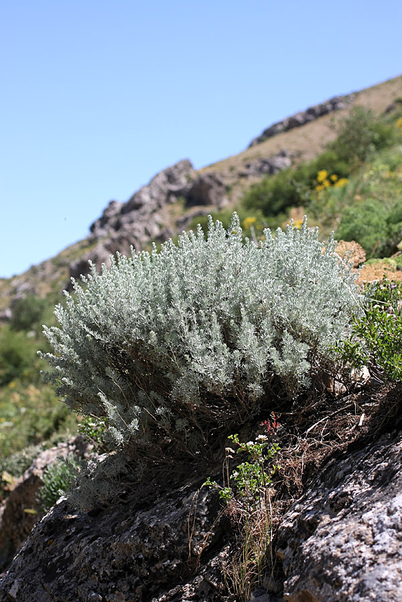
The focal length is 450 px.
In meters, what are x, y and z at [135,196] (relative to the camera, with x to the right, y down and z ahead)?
(-9.67, -15.42, 66.75)

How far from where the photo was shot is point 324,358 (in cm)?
278

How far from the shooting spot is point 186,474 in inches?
120

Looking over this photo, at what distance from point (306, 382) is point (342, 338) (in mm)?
348

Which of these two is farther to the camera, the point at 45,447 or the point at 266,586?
the point at 45,447

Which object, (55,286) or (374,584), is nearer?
(374,584)

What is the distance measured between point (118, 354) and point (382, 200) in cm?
608

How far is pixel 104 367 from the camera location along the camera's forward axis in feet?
10.2

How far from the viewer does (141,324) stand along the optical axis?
285 cm

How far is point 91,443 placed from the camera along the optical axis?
447cm

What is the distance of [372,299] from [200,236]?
134 centimetres

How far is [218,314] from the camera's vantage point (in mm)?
2941

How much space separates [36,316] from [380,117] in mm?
31019

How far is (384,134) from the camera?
1967 cm

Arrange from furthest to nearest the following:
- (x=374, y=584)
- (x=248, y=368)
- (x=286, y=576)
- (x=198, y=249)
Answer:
(x=198, y=249), (x=248, y=368), (x=286, y=576), (x=374, y=584)

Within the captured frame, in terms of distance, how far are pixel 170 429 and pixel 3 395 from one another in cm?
2065

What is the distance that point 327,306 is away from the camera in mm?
2990

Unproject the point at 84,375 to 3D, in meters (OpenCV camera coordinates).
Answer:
(-0.80, 0.51, 3.09)

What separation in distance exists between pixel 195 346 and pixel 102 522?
5.17ft

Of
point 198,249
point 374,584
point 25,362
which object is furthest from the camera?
point 25,362

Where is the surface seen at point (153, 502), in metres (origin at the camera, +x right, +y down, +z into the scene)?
(-0.31, 1.32, 2.95)

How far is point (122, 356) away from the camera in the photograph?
3242mm

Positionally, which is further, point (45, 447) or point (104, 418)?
point (45, 447)
